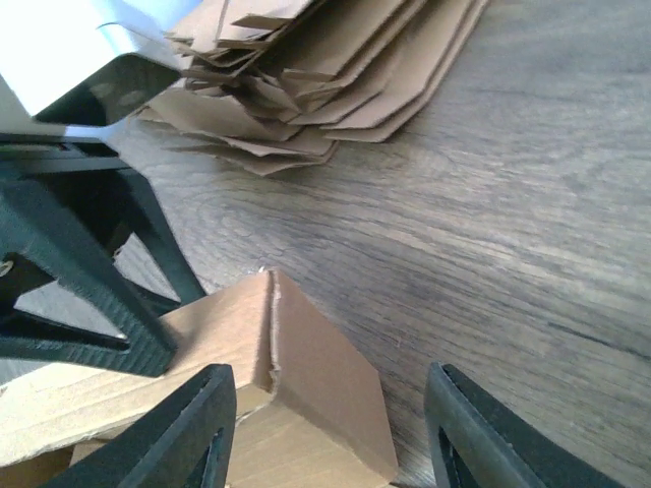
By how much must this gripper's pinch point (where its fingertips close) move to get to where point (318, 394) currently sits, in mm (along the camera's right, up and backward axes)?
(-3, -19, -45)

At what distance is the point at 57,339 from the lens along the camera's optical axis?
141 mm

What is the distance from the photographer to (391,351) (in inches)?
8.28

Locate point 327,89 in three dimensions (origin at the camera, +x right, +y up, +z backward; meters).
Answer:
(0.003, 0.123, -0.317)

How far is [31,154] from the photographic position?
14.4cm

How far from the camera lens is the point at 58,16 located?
12.1cm

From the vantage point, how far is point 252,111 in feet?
1.187

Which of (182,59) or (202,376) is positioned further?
(182,59)

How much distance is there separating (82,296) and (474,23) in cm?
33.0

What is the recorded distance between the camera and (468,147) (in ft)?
0.830

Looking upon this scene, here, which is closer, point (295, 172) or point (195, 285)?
point (195, 285)

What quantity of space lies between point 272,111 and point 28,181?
0.257 metres

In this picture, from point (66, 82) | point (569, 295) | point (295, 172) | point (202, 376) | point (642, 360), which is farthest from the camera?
point (295, 172)

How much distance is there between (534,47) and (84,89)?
276mm

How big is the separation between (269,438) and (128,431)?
8.8cm

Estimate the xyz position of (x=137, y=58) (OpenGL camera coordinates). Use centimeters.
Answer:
(-6.1, 6.1, -12.9)

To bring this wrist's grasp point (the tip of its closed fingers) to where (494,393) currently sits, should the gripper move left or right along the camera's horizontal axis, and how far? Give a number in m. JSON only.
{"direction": "right", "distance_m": 0.074}

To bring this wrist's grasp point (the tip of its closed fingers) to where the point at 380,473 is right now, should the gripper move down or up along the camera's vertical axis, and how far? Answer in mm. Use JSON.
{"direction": "down", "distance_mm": 61}

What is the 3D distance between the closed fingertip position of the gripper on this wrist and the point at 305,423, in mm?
45

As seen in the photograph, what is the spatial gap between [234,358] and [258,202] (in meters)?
0.222

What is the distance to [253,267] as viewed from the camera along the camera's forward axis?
0.983 feet

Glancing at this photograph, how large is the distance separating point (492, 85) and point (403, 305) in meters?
0.167

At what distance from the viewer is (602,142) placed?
20.8 centimetres

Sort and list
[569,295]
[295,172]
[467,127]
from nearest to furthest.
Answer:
1. [569,295]
2. [467,127]
3. [295,172]

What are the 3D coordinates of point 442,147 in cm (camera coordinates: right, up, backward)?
(8.0, 6.4, -26.4)

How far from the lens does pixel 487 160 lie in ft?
0.790
